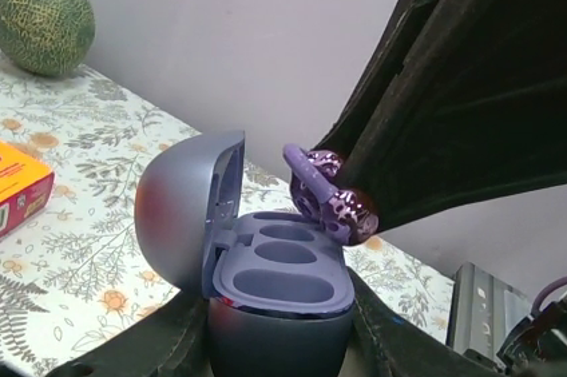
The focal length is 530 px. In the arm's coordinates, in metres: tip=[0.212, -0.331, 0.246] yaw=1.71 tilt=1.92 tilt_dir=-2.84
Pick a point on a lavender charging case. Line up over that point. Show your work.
Lavender charging case: at (272, 274)
Going straight down, the gripper lands at: (281, 275)
Gap right in the picture ≈ -0.013 m
Gap up in the picture ≈ -0.042 m
Picture right, in the arm's axes = (cos(yaw), sin(yaw)) = (cos(1.71), sin(1.71)) = (-0.139, 0.990)
Picture up, in the arm's axes = (-sin(yaw), cos(yaw)) = (-0.990, -0.139)
Move = gap right × picture right + gap up × picture up = -0.013 × (-0.139, 0.990) + (-0.042) × (-0.990, -0.139) = (0.043, -0.007) m
New position = tip + move = (0.212, -0.331) + (0.043, -0.007) = (0.255, -0.338) m
Distance to move = √(0.043² + (-0.007)²) = 0.044 m
Lined up to begin with (within 0.02 m)? 0.044 ≥ 0.02, so no
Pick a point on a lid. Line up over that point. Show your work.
Lid: at (173, 214)
Going straight down, the gripper lands at: (281, 275)
Gap right in the picture ≈ -0.034 m
Gap up in the picture ≈ -0.041 m, after correcting for the viewing angle (in raw pixels, the point is above the landing spot)
Picture right, in the arm's axes = (cos(yaw), sin(yaw)) = (cos(1.71), sin(1.71)) = (-0.139, 0.990)
Picture up, in the arm's axes = (-sin(yaw), cos(yaw)) = (-0.990, -0.139)
Move = gap right × picture right + gap up × picture up = -0.034 × (-0.139, 0.990) + (-0.041) × (-0.990, -0.139) = (0.045, -0.028) m
New position = tip + move = (0.212, -0.331) + (0.045, -0.028) = (0.257, -0.359) m
Distance to move = √(0.045² + (-0.028)²) = 0.053 m
Lined up to begin with (within 0.02 m)? 0.053 ≥ 0.02, so no
